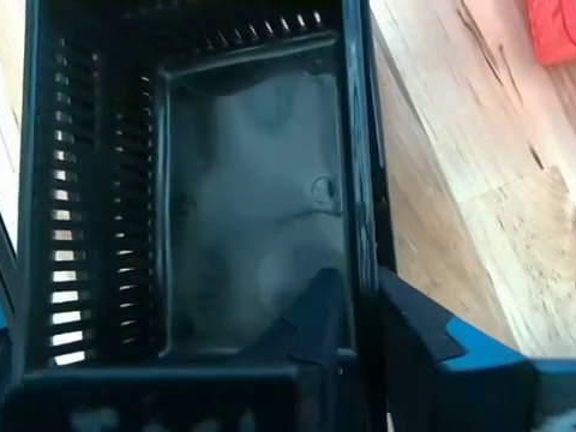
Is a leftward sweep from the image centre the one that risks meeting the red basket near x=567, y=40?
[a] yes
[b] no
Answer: b
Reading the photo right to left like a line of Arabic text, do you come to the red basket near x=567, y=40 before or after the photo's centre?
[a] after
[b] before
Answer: b
